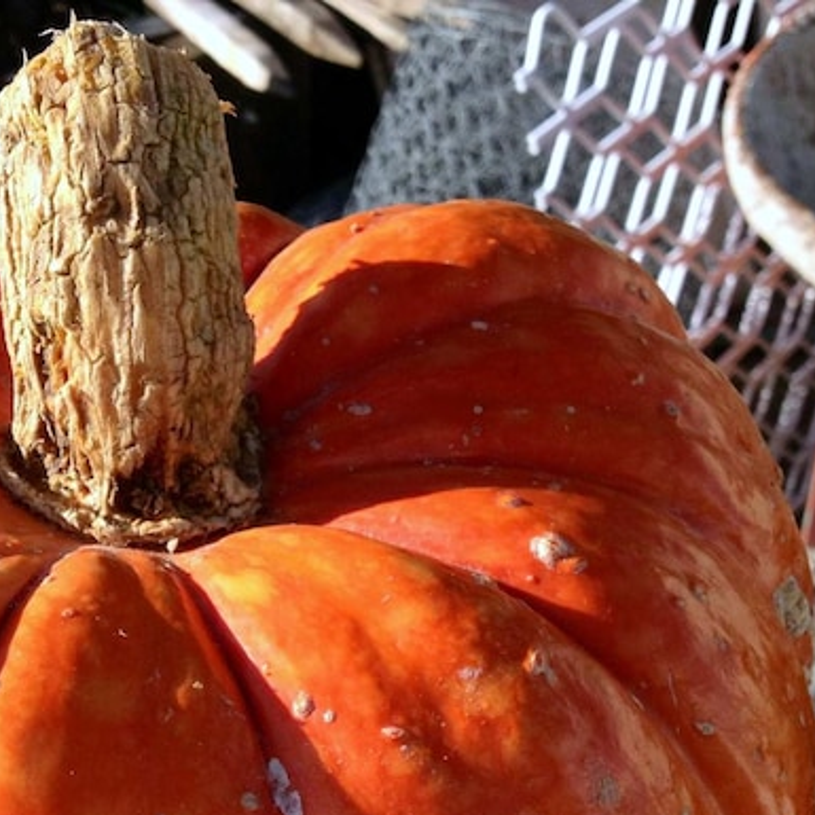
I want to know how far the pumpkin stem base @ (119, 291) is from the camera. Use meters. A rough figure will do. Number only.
0.42
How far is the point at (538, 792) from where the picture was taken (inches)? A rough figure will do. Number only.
16
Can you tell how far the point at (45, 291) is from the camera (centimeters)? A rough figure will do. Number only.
43
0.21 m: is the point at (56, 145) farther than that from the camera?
Yes.
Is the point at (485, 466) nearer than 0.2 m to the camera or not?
No.
